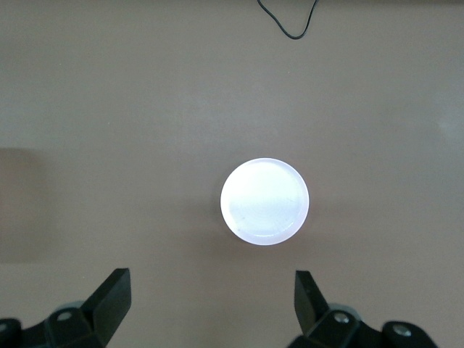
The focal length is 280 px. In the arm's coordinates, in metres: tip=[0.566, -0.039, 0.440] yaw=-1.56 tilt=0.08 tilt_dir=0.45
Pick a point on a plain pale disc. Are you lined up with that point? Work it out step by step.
Plain pale disc: pixel (264, 202)
Going straight down, the gripper lands at: (233, 193)
Gap right in the image ≈ 0.066 m
Gap up in the image ≈ -0.021 m
Image right, in the arm's axes = (cos(yaw), sin(yaw)) = (cos(-1.56), sin(-1.56)) = (0.011, -1.000)
Image up, in the arm's axes = (-sin(yaw), cos(yaw)) = (1.000, 0.011)
Move = gap right × image right + gap up × image up = 0.066 × (0.011, -1.000) + (-0.021) × (1.000, 0.011) = (-0.020, -0.066) m
Goal = tip + move = (0.566, -0.039) + (-0.020, -0.066) = (0.546, -0.105) m
Length of the move = √((-0.020)² + (-0.066)²) = 0.069 m
Lined up (within 0.02 m)? 0.069 ≥ 0.02, so no
